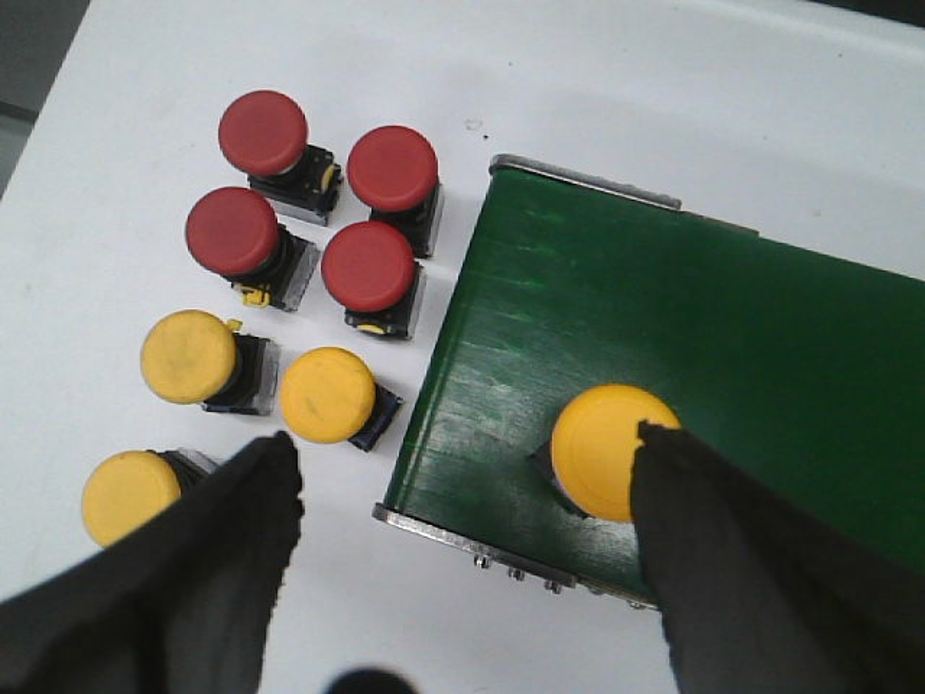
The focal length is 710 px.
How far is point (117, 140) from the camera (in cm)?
39.0
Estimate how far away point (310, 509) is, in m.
0.345
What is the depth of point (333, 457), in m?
0.349
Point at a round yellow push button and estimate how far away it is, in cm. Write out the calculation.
Location: (133, 485)
Edge pixels: (84, 518), (166, 464)
Apparent size = √((166 − 84)² + (518 − 464)²) = 98 px
Actual size ≈ 3.6 cm
Depth = focal length × actual size ÷ apparent size = 710 × 3.6 ÷ 98 = 26.1 cm
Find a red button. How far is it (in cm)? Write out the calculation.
Location: (393, 162)
Edge pixels: (347, 169), (437, 169)
Apparent size = 437 − 347 = 90 px
Actual size ≈ 3.8 cm
Depth = focal length × actual size ÷ apparent size = 710 × 3.8 ÷ 90 = 30.0 cm
